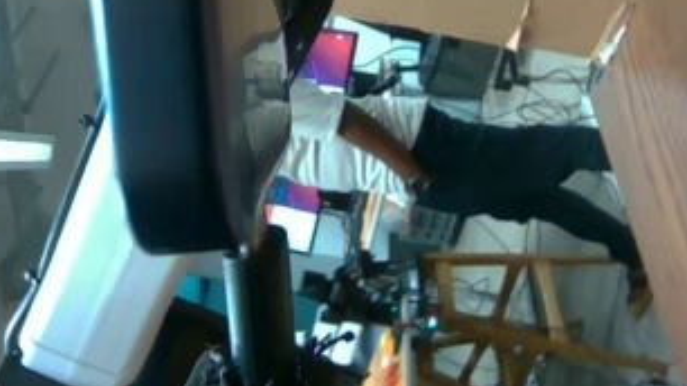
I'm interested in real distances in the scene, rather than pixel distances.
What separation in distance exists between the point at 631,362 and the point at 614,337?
27.2 centimetres

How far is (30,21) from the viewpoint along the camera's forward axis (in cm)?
454.6

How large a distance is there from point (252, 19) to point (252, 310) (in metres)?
0.031

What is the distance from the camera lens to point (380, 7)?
0.818 meters

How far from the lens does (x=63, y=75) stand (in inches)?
195.94

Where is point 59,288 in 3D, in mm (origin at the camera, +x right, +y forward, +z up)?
(-123, 313, -41)

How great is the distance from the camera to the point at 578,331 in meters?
2.906

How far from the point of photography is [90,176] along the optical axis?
11.78 inches

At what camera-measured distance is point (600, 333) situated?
2832 mm

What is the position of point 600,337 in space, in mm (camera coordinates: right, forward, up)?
(941, 2831, -526)

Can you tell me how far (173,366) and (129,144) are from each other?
34.9 cm

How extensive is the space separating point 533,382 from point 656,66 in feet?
8.487

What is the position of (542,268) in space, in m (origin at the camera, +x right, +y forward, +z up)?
(0.705, 2.711, -0.262)

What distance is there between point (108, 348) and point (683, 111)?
54.9cm

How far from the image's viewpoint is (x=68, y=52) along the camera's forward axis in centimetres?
495.6

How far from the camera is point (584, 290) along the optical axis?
3.007 m

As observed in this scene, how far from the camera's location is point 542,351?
8.301ft
